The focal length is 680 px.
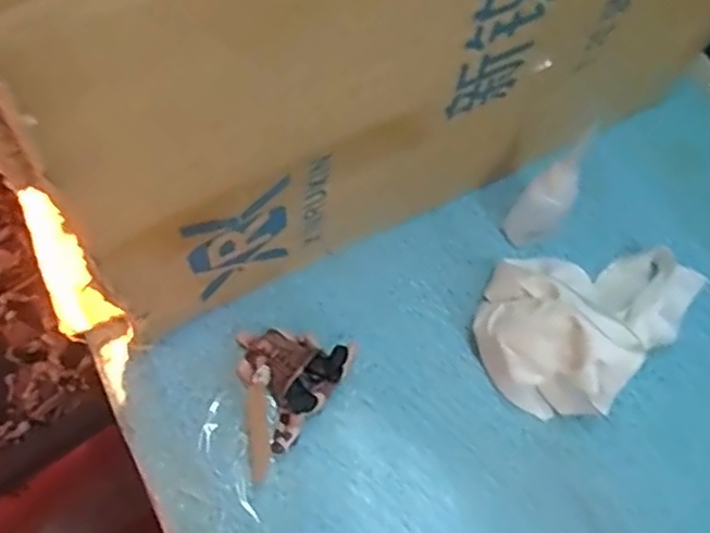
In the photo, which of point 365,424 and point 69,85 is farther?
point 365,424

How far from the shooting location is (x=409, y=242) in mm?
392

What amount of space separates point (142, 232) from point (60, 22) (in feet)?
0.311

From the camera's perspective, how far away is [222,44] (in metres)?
0.196

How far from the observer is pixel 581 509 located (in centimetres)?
33.5

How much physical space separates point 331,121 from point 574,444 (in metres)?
0.211

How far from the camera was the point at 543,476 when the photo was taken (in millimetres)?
340

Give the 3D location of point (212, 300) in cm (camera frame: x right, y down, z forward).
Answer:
(-7.3, 1.7, 34.9)

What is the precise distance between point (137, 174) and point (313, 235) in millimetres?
142

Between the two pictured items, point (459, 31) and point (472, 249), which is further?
point (472, 249)

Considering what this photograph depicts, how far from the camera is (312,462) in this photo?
1.103 ft

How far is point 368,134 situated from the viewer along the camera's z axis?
282 millimetres

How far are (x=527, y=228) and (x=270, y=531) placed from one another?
0.209m

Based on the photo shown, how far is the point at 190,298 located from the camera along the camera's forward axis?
1.084ft

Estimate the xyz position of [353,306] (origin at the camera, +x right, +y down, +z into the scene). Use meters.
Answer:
(-0.001, 0.022, 0.374)

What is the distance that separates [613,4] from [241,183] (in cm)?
18.3

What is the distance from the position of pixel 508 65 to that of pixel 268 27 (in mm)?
134

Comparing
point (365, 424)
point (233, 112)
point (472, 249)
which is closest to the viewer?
point (233, 112)

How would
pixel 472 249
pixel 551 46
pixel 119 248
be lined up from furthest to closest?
pixel 472 249
pixel 551 46
pixel 119 248

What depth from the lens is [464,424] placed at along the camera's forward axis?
350 millimetres

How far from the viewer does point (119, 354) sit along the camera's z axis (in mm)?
359

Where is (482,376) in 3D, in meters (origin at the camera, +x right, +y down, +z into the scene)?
(0.068, 0.059, 0.365)

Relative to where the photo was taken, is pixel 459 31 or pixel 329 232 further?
pixel 329 232
